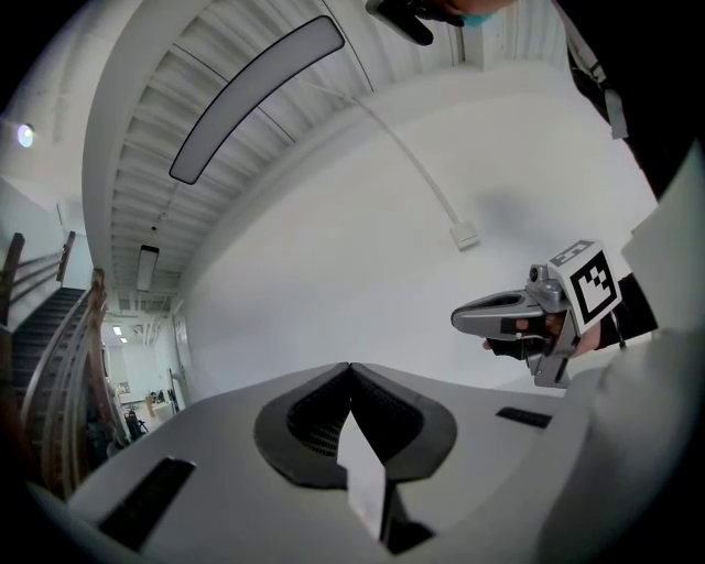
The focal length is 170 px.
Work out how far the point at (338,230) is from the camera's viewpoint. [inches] roughly 31.1 in
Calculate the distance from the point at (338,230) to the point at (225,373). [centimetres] roughly 161.5 cm
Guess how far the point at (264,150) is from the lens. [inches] roughly 41.1 in
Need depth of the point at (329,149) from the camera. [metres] roughly 0.882 m
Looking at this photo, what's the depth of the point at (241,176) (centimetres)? roughly 117.9 cm
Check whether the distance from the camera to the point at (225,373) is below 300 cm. yes
